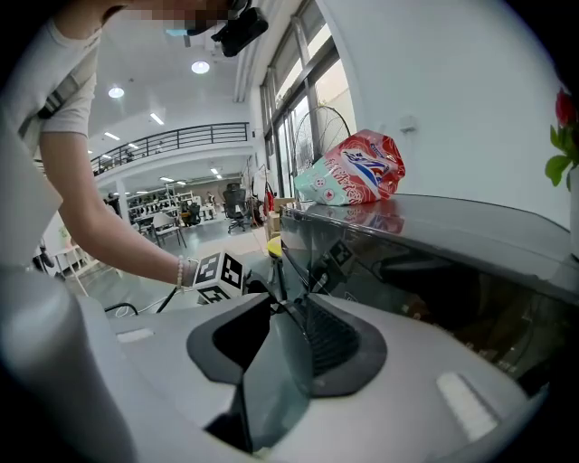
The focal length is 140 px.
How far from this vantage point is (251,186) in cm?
336.3

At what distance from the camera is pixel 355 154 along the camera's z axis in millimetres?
278

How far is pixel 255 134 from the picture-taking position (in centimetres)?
354.8

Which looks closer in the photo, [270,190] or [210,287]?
[210,287]

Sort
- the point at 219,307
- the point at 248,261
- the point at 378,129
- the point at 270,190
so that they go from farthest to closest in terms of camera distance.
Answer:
1. the point at 270,190
2. the point at 248,261
3. the point at 378,129
4. the point at 219,307

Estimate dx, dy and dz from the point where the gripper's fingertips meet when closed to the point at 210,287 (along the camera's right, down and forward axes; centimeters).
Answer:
(-11.4, 4.2, 8.0)

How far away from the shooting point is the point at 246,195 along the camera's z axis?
337.2 centimetres

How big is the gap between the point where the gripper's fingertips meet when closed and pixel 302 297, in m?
0.195

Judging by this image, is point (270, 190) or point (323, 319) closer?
point (323, 319)

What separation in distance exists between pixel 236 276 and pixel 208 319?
17.6cm

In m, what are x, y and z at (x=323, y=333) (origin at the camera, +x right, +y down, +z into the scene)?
(0.025, 0.074, 0.079)

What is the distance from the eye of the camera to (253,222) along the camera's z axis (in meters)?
3.366

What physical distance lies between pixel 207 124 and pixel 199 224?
11.429 ft

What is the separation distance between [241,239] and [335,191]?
256.9 cm

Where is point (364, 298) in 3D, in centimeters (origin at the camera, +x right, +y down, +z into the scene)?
(6.9, 6.6, 10.6)

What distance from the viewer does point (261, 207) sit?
3293mm

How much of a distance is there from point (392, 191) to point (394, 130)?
635mm

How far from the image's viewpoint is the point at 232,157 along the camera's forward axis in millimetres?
4343

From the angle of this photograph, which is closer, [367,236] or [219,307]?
[219,307]

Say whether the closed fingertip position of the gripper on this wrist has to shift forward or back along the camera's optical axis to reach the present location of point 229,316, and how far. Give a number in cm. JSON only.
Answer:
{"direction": "back", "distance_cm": 3.8}

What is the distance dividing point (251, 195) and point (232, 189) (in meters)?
0.586

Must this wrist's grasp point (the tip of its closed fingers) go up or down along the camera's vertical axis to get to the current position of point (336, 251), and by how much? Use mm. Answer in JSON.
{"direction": "up", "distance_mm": 25}

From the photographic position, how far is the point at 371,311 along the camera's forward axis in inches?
2.59

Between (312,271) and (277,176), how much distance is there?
3.296 metres

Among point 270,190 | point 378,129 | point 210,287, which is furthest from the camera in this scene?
point 270,190

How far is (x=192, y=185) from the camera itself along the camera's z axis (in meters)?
4.367

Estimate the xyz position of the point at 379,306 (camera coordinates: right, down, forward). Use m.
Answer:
(0.075, 0.065, 0.090)
